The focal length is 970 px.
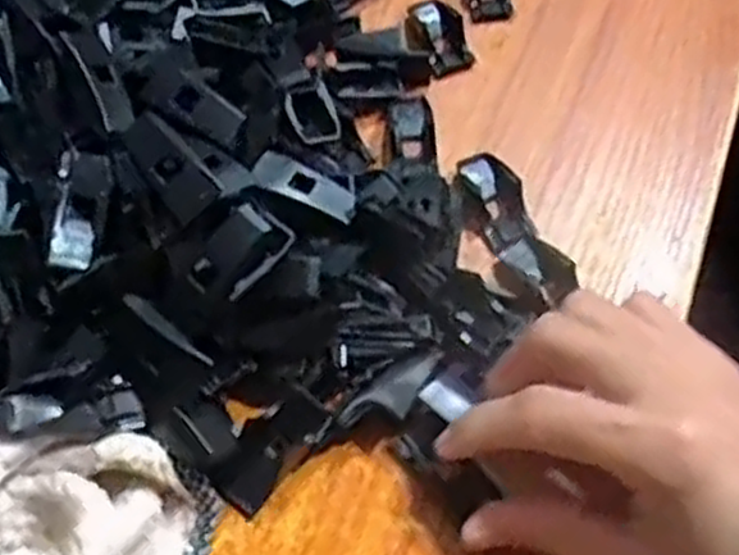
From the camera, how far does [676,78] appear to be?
1.306 ft

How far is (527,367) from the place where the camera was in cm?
28.4

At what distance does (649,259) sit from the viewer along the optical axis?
0.353 m

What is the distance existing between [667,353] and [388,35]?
0.638ft

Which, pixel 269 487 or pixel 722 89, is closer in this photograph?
pixel 269 487

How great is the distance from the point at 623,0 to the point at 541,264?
15.1cm

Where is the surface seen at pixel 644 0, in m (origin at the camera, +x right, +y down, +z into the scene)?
(0.124, -0.125, 0.425)

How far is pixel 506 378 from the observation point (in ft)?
0.950

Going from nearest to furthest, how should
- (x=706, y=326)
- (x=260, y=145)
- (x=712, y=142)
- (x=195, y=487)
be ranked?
(x=195, y=487) < (x=260, y=145) < (x=712, y=142) < (x=706, y=326)

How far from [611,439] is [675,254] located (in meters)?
0.120

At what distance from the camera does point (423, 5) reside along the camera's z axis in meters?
0.424

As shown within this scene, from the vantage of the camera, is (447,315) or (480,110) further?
(480,110)

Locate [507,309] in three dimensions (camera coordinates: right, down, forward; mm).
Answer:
(47, 11, 329)

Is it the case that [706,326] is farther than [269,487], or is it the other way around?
[706,326]

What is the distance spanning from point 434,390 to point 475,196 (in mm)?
89

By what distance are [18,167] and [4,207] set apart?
0.015 meters

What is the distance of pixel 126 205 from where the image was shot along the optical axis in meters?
0.314

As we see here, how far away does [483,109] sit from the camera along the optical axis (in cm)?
39.7

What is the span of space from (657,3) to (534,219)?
13.7 cm

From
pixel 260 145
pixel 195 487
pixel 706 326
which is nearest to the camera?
pixel 195 487

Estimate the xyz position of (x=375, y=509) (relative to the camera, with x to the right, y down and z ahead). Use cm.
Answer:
(0.2, 7.4, 31.2)

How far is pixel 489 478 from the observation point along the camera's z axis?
1.012 feet

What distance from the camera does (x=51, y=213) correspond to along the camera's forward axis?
0.320m
